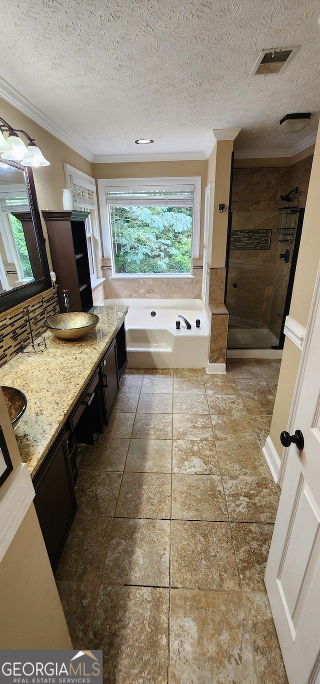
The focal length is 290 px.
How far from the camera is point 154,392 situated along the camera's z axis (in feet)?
9.80

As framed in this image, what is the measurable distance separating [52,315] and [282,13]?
229cm

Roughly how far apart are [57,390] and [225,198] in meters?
2.53

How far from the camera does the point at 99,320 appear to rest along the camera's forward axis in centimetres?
258

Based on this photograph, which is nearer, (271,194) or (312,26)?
(312,26)

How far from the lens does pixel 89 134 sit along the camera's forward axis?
9.18 feet

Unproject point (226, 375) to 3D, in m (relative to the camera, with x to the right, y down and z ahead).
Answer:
(0.76, 0.38, 3.32)

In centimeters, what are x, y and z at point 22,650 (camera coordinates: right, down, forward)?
(-33, 75, 71)

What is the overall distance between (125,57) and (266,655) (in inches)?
112

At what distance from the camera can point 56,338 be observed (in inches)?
86.5

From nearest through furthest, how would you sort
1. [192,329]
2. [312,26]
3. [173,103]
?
[312,26] < [173,103] < [192,329]

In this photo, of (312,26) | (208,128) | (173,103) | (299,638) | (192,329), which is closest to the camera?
(299,638)

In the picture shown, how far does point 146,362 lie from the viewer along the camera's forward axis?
3471 mm

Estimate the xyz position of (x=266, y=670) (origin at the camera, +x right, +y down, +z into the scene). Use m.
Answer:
(0.41, 1.27, 1.12)

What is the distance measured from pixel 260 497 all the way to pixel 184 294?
301cm

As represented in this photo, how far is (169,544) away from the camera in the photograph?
157 cm

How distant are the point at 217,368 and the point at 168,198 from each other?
2.40 m

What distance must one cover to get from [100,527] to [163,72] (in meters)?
2.66

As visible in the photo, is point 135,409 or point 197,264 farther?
point 197,264

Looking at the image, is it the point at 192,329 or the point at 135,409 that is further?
the point at 192,329

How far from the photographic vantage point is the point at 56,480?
1318 mm

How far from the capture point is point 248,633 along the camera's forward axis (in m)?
1.22

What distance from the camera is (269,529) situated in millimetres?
1628
